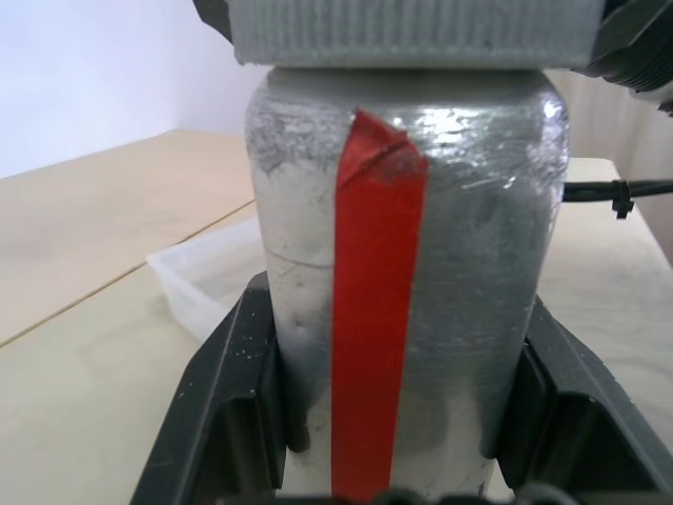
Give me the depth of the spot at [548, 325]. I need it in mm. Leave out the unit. 70
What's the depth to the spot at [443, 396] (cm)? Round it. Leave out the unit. 6
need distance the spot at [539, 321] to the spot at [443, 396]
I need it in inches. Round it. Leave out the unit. 1
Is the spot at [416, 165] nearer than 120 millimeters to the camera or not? Yes.
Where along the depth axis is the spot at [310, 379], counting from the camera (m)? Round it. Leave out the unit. 0.06
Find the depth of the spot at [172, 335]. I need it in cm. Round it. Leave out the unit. 25
